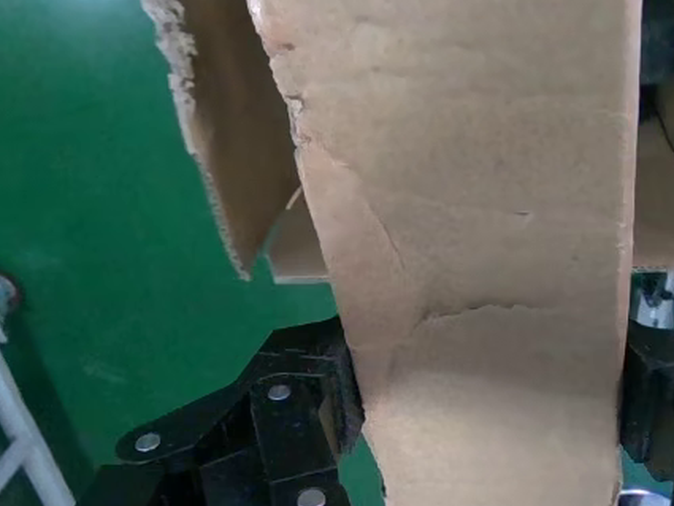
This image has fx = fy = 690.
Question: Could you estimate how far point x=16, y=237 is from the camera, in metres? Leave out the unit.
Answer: 1.683

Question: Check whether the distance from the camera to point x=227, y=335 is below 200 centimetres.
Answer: yes

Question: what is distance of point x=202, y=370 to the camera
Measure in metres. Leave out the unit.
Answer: 1.833

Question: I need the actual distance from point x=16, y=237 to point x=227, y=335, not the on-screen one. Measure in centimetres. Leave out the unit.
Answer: 52.2

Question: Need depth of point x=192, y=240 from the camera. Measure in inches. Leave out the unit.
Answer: 62.0

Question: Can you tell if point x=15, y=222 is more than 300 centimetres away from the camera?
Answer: no

